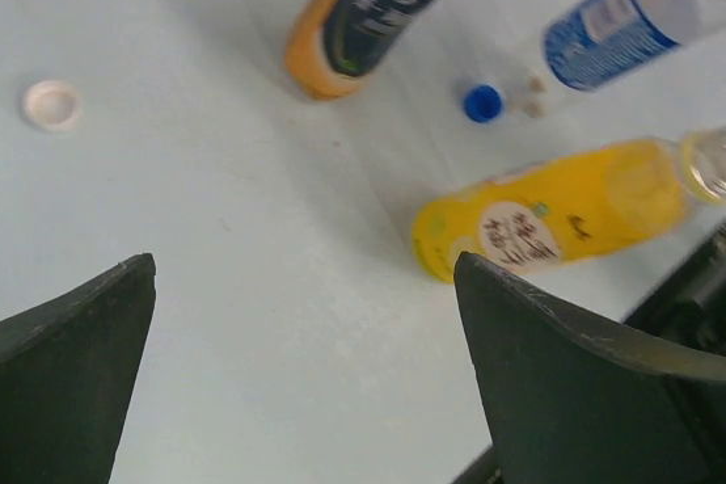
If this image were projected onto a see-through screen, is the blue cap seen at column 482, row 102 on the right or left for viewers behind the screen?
Left.
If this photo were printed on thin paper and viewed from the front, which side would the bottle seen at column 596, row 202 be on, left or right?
Right.
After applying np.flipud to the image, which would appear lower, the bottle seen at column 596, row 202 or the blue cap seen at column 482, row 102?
The blue cap.
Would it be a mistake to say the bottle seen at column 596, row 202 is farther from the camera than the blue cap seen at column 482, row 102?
Yes.
